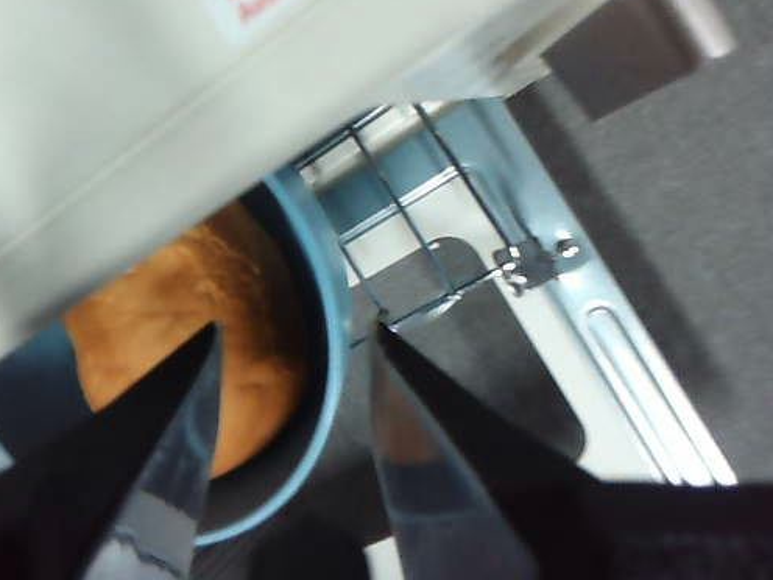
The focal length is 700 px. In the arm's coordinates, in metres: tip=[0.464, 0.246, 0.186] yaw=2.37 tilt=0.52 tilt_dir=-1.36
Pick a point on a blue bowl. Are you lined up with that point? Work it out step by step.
Blue bowl: pixel (28, 399)
Where the gripper would land: (344, 314)
Error right in the image ≈ -0.108 m
Error up in the image ≈ -0.042 m
Image right, in the arm's axes = (cos(yaw), sin(yaw)) = (cos(2.37), sin(2.37)) = (-0.717, 0.697)
Image up, in the arm's axes = (-sin(yaw), cos(yaw)) = (-0.697, -0.717)
Move = error right * image right + error up * image up = -0.108 * (-0.717, 0.697) + (-0.042) * (-0.697, -0.717) = (0.107, -0.045) m
Target = tip + move = (0.464, 0.246) + (0.107, -0.045) = (0.571, 0.201) m
Distance to move = sqrt(0.107^2 + (-0.045)^2) = 0.116 m
Lined up (within 0.02 m)? 0.116 >= 0.02, so no
